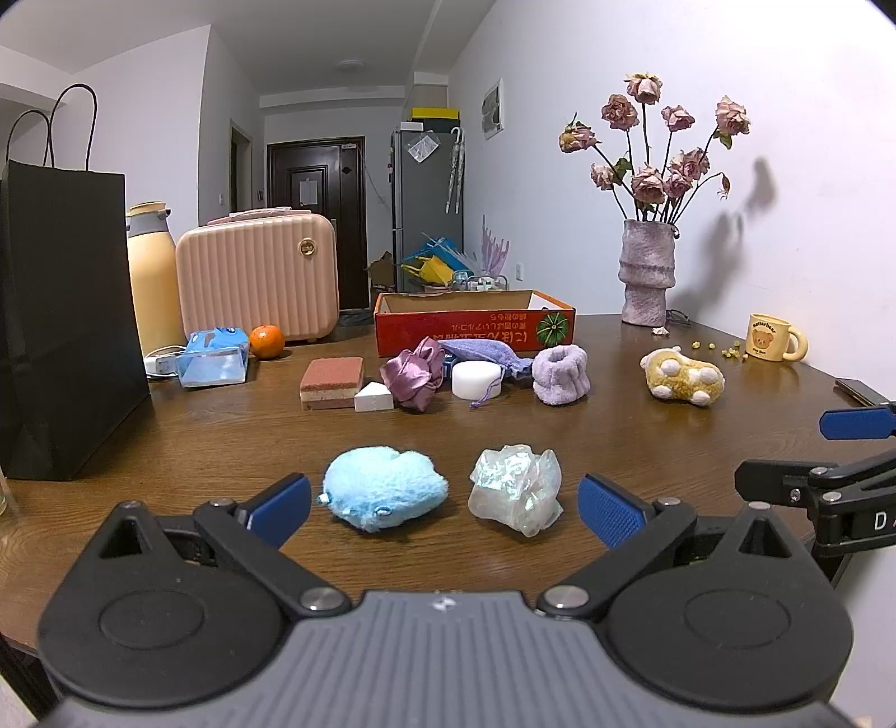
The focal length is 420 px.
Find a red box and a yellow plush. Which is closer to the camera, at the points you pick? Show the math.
Red box: at (524, 320), depth ≈ 66.4 cm
Yellow plush: at (673, 375), depth ≈ 45.8 cm
Depths: 45.8 < 66.4
Closer to the camera: yellow plush
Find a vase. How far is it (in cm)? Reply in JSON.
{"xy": [648, 243], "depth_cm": 80.8}
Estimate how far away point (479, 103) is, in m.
2.524
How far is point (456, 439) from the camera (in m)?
0.405
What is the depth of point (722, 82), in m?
0.661
